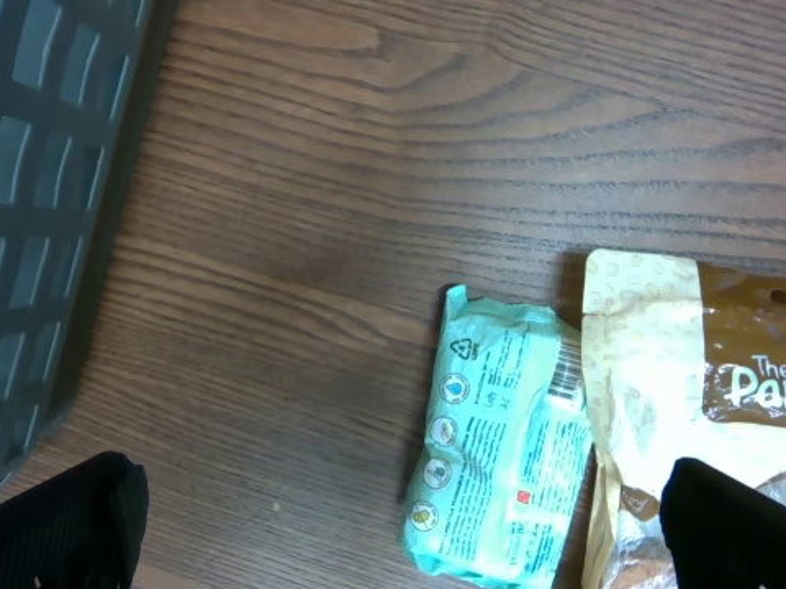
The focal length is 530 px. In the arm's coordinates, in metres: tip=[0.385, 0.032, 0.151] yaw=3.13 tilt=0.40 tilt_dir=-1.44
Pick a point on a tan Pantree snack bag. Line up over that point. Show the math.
Tan Pantree snack bag: at (752, 368)
Going straight down, the gripper lands at: (413, 348)
Gap right in the picture ≈ 0.125 m
Gap up in the picture ≈ 0.003 m
Picture right, in the arm's axes = (cos(yaw), sin(yaw)) = (cos(3.13), sin(3.13)) = (-1.000, 0.012)
Picture up, in the arm's axes = (-sin(yaw), cos(yaw)) = (-0.012, -1.000)
Move = gap right × picture right + gap up × picture up = 0.125 × (-1.000, 0.012) + 0.003 × (-0.012, -1.000) = (-0.125, -0.002) m
New position = tip + move = (0.385, 0.032) + (-0.125, -0.002) = (0.260, 0.030) m
Distance to move = √((-0.125)² + (-0.002)²) = 0.125 m
Lined up before the move (within 0.02 m)? 0.125 ≥ 0.02, so no
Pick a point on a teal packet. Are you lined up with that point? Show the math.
Teal packet: at (498, 476)
Going straight down, the gripper lands at: (413, 348)
Gap right in the picture ≈ 0.038 m
Gap up in the picture ≈ -0.051 m
Picture right, in the arm's axes = (cos(yaw), sin(yaw)) = (cos(3.13), sin(3.13)) = (-1.000, 0.012)
Picture up, in the arm's axes = (-sin(yaw), cos(yaw)) = (-0.012, -1.000)
Move = gap right × picture right + gap up × picture up = 0.038 × (-1.000, 0.012) + (-0.051) × (-0.012, -1.000) = (-0.037, 0.051) m
New position = tip + move = (0.385, 0.032) + (-0.037, 0.051) = (0.348, 0.083) m
Distance to move = √((-0.037)² + 0.051²) = 0.063 m
Lined up (within 0.02 m)? 0.063 ≥ 0.02, so no
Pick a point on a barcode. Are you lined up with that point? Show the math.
Barcode: at (564, 390)
Going straight down, the gripper lands at: (413, 348)
Gap right in the picture ≈ 0.064 m
Gap up in the picture ≈ -0.013 m
Picture right, in the arm's axes = (cos(yaw), sin(yaw)) = (cos(3.13), sin(3.13)) = (-1.000, 0.012)
Picture up, in the arm's axes = (-sin(yaw), cos(yaw)) = (-0.012, -1.000)
Move = gap right × picture right + gap up × picture up = 0.064 × (-1.000, 0.012) + (-0.013) × (-0.012, -1.000) = (-0.064, 0.014) m
New position = tip + move = (0.385, 0.032) + (-0.064, 0.014) = (0.321, 0.046) m
Distance to move = √((-0.064)² + 0.014²) = 0.066 m
Lined up (within 0.02 m)? 0.066 ≥ 0.02, so no
